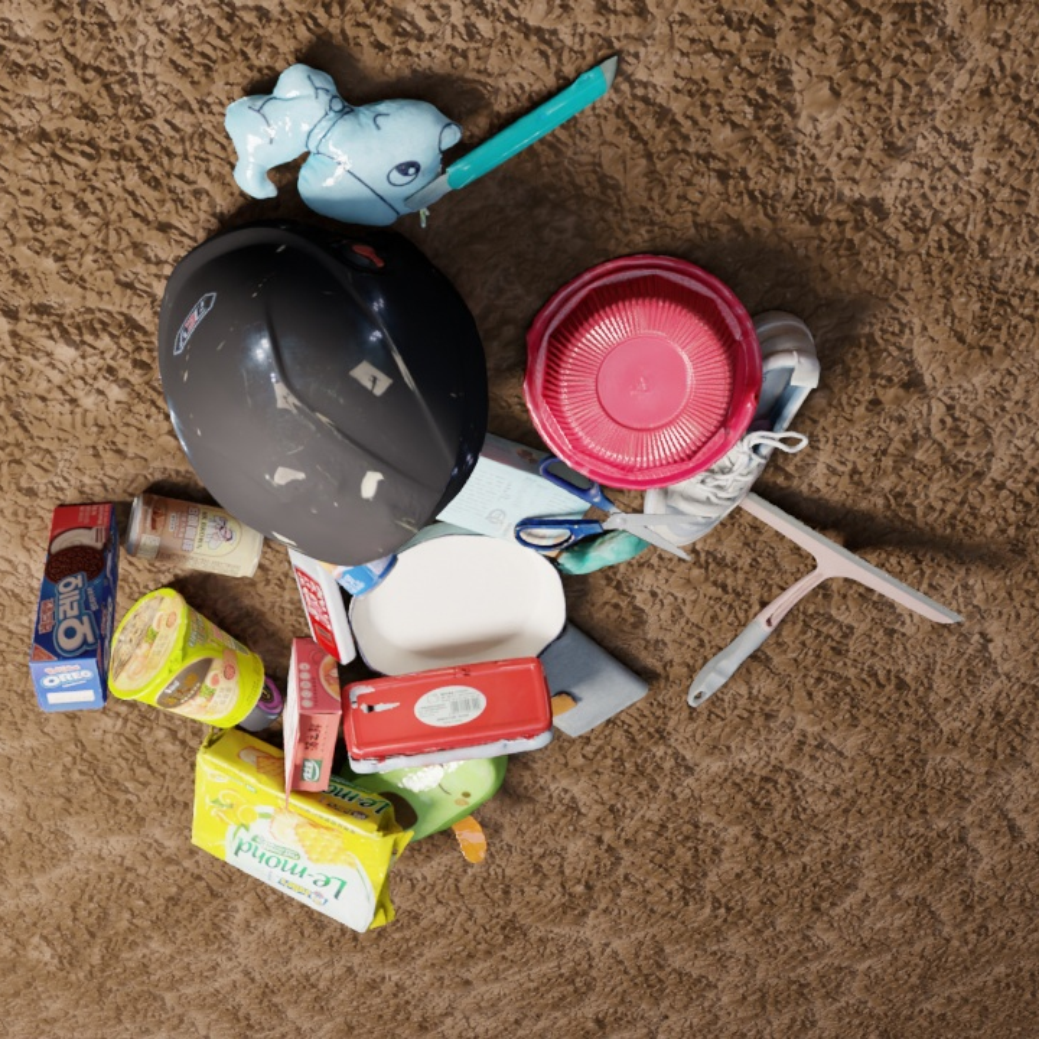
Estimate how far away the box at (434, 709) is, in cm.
129.3
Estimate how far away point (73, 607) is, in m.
1.099
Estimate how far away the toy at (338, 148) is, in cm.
97.8
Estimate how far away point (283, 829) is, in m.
1.335
